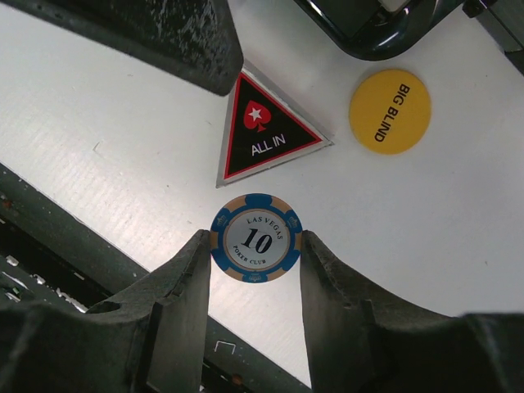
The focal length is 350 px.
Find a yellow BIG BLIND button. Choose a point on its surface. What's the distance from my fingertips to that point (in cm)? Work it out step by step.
Where the fingertips would meet: pixel (257, 236), depth ≈ 14.9 cm
Yellow BIG BLIND button: pixel (391, 102), depth ≈ 20.0 cm
Forward = object depth - fingertip depth = 20.0 - 14.9 = 5.1 cm
Right of the fingertips ≈ 7.6 cm
Down from the fingertips ≈ -7.0 cm
Total distance = sqrt(forward^2 + right^2 + down^2) = sqrt(5.1^2 + 7.6^2 + (-7.0)^2) = 11.5 cm
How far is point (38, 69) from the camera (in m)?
0.184
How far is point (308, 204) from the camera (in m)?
0.210
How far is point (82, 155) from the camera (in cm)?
19.4
